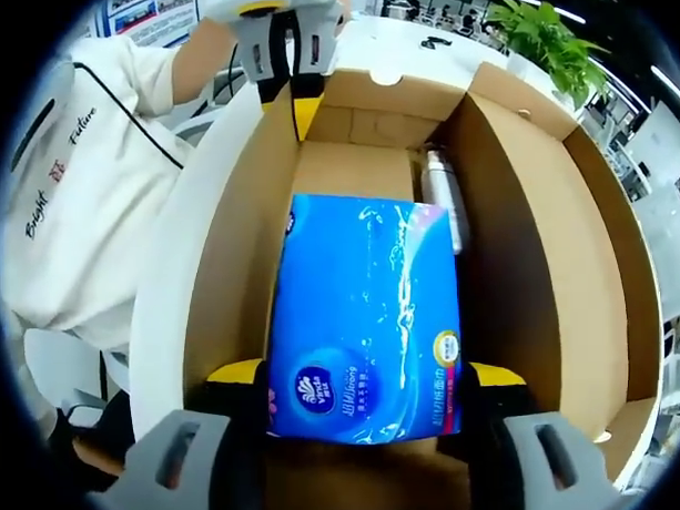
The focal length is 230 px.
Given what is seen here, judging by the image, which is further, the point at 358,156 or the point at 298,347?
the point at 358,156

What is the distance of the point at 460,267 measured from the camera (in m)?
0.160

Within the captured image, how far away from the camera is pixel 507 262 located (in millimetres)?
114

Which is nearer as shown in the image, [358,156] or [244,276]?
[244,276]

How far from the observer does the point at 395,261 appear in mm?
118

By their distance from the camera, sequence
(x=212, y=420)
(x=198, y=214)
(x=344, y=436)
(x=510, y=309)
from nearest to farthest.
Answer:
1. (x=212, y=420)
2. (x=344, y=436)
3. (x=510, y=309)
4. (x=198, y=214)

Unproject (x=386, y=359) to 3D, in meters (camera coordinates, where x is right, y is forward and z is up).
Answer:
(0.020, 0.096, -0.047)

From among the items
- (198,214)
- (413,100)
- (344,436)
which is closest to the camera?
(344,436)

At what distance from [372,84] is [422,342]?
0.649ft

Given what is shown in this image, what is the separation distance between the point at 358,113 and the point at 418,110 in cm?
5.6

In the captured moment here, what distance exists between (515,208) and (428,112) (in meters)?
0.127

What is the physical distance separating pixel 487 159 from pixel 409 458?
8.98 inches

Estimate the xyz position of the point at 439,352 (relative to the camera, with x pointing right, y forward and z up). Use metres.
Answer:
(0.048, 0.099, -0.047)

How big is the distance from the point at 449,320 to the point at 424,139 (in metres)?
0.185

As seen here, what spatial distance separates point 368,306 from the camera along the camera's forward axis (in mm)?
108

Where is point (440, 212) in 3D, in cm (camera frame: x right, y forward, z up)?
(6.0, 13.0, 2.6)

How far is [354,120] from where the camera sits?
0.655 ft

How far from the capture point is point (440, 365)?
0.308ft

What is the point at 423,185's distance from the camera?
0.188 meters

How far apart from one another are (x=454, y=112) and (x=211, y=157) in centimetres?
26.7

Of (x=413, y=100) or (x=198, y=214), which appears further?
(x=198, y=214)

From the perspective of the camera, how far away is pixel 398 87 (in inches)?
6.24

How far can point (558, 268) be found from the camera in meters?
0.081
